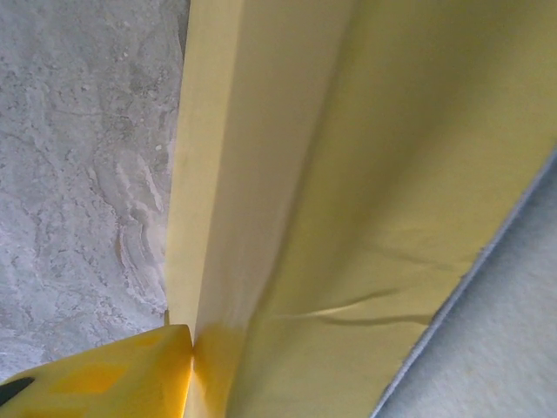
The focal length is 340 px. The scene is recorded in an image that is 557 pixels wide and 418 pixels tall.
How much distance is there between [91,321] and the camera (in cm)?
19.3

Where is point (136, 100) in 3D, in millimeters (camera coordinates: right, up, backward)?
(-61, 45, -141)

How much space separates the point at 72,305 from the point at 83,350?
0.040 metres

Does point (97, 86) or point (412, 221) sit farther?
point (97, 86)

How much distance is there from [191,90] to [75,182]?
65 millimetres

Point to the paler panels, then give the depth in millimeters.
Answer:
(348, 200), 60 millimeters

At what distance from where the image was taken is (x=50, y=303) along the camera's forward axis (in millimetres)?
174

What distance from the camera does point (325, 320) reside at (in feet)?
0.213

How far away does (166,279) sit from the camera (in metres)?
0.201

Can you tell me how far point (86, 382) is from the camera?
0.069 metres

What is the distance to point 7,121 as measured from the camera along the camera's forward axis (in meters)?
0.123

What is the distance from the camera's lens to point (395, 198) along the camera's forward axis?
5.8 centimetres

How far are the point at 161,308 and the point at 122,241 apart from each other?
0.203 ft

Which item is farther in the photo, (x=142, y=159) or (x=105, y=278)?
(x=105, y=278)

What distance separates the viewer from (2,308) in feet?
0.532

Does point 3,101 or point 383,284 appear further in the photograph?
point 3,101

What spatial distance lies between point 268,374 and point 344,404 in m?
0.019

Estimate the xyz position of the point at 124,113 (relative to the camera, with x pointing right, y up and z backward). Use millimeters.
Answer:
(-66, 40, -142)
